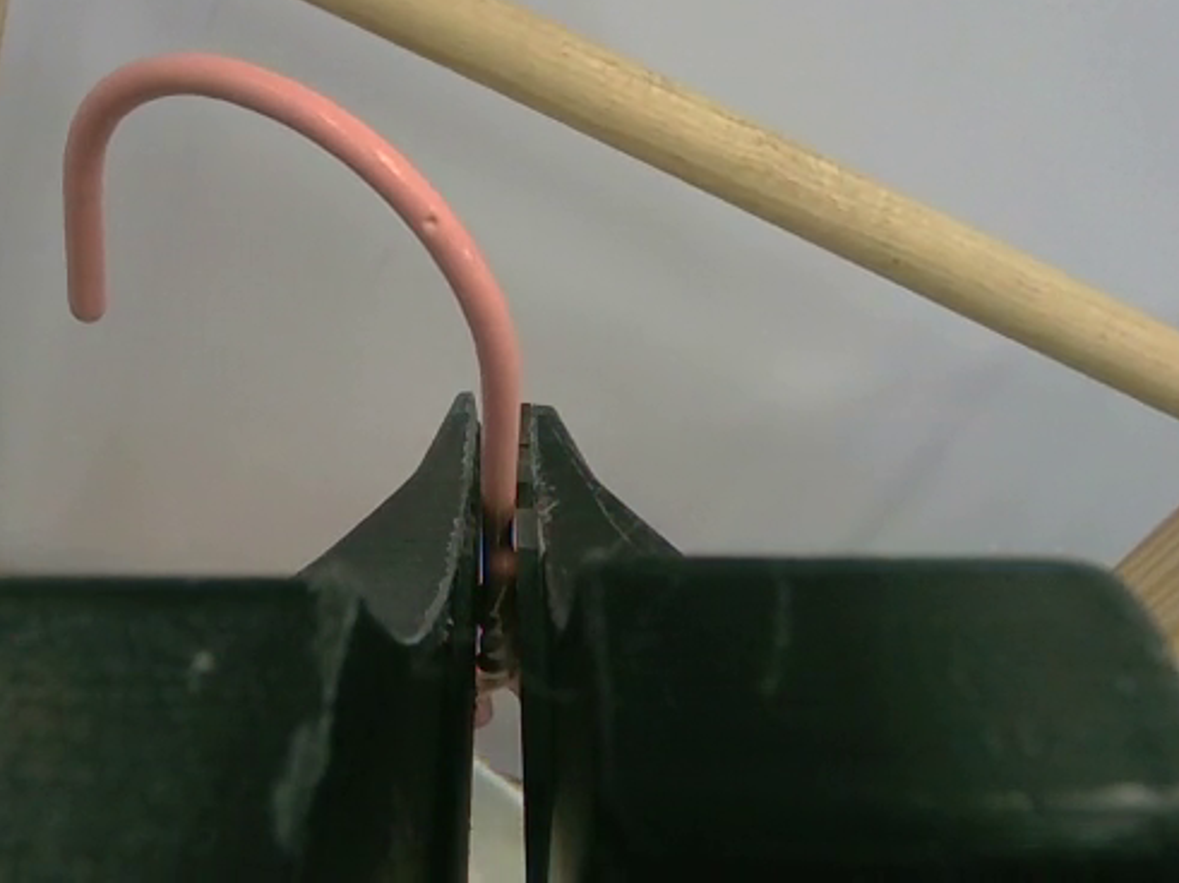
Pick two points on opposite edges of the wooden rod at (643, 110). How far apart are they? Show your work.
Real span ≈ 2.6 cm
Edges: (624, 151), (660, 78)
Apparent span = √((660 - 624)² + (151 - 78)²) = 81 px
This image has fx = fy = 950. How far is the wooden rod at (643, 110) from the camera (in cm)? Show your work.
Depth = focal length · real span / apparent span = 950 · 2.6 / 81 = 30.5 cm
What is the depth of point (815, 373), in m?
0.550
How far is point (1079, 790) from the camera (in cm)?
3.0
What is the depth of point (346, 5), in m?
0.296
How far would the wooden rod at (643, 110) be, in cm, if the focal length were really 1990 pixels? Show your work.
Depth = focal length · real span / apparent span = 1990 · 2.6 / 81 = 63.9 cm
